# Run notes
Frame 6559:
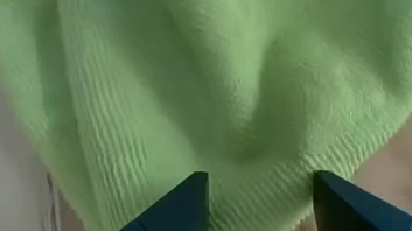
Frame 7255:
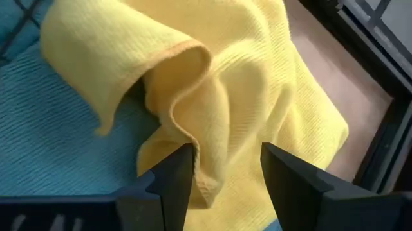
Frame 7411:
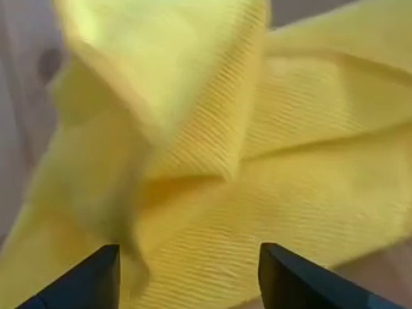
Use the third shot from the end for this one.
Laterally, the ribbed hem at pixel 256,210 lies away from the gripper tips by 2 mm left.
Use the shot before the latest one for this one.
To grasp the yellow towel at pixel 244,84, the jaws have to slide right.
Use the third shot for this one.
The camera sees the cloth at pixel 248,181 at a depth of 164 mm.
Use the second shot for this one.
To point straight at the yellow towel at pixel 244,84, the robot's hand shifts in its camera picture up.
